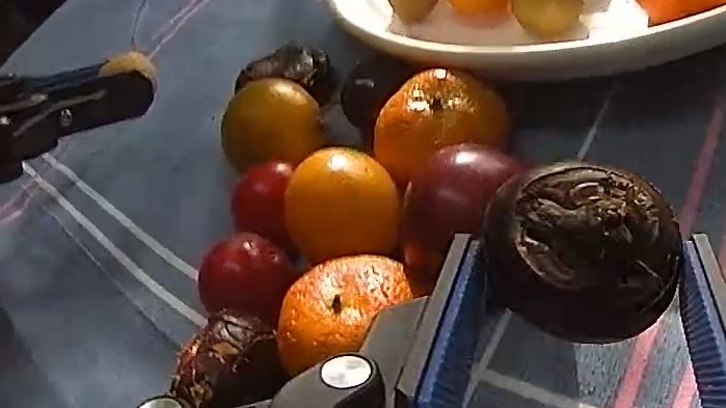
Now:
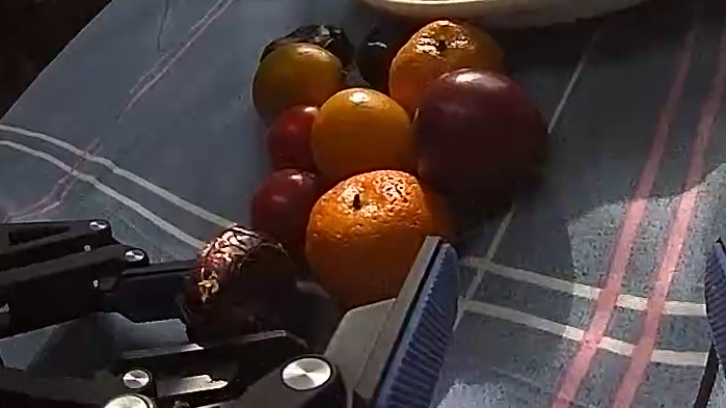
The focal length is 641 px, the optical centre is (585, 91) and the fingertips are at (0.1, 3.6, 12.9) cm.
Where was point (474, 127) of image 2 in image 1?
[470, 218]
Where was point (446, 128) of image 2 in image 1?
[438, 216]
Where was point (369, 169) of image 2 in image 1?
[350, 253]
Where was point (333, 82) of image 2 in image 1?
[310, 133]
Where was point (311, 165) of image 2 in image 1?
[283, 236]
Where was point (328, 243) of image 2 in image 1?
[303, 351]
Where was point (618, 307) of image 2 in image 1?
out of view
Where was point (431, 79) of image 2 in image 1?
[424, 152]
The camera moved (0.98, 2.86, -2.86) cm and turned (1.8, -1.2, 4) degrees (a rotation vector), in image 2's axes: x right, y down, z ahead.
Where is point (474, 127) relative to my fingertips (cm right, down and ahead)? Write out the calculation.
Match in image 1: (470, 218)
Lens distortion: small
Corrected for the turn = (470, 218) rotated by (-1.8, 1.2, -4) degrees = (493, 246)
Shift in y = 246 - 127 = 119 px
Pixels from centre = 246 - 91 = 155 px
Depth = (focal length · move down - pixels from centre · move ahead) / shift = (641 · 2.86 - 155 · (-2.86)) / 119 = (1833.26 - (-443.3)) / 119 = 2276.56 / 119 = 19.1 cm
Right of the camera = (x - centre x) · depth / focal length = (474 - 585) · 19.1 / 641 = -3.3 cm
Down from the camera = (y - centre y) · depth / focal length = (127 - 91) · 19.1 / 641 = 1.1 cm
Offset = (right, down, depth) - fingertips = (-3.3, 1.1, 19.1) - (0.1, 3.6, 12.9) = (-3.4, -2.5, 6.2) cm
Between the fingers? no
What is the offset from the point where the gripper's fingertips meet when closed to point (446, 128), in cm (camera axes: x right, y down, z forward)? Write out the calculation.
Match in image 1: (438, 216)
Lens distortion: small
Corrected for the turn = (438, 216) rotated by (-1.8, 1.2, -4) degrees = (461, 246)
Shift in y = 246 - 128 = 118 px
Pixels from centre = 246 - 91 = 155 px
Depth = (focal length · move down - pixels from centre · move ahead) / shift = (641 · 2.86 - 155 · (-2.86)) / 118 = (1833.26 - (-443.3)) / 118 = 2276.56 / 118 = 19.3 cm
Right of the camera = (x - centre x) · depth / focal length = (446 - 585) · 19.3 / 641 = -4.2 cm
Down from the camera = (y - centre y) · depth / focal length = (128 - 91) · 19.3 / 641 = 1.1 cm
Offset = (right, down, depth) - fingertips = (-4.2, 1.1, 19.3) - (0.1, 3.6, 12.9) = (-4.3, -2.5, 6.4) cm
Between the fingers? no
